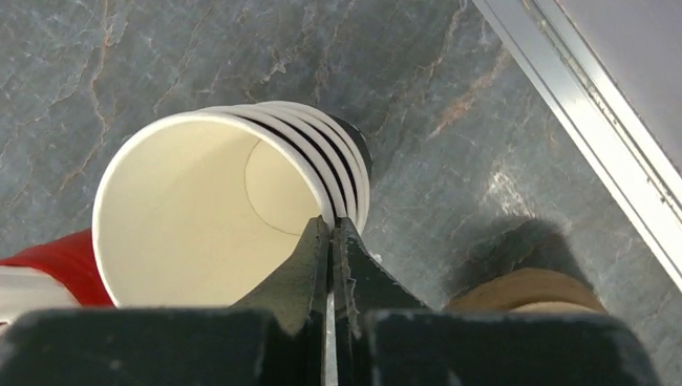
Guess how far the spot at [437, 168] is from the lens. 30.1 centimeters.
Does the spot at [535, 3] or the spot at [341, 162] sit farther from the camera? The spot at [535, 3].
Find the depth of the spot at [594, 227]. 28.3 centimeters.
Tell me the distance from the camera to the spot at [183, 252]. 18.6 centimeters.
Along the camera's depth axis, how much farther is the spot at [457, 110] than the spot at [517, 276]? 3.9 centimeters.
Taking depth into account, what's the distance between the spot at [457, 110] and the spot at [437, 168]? 4.0 centimeters.
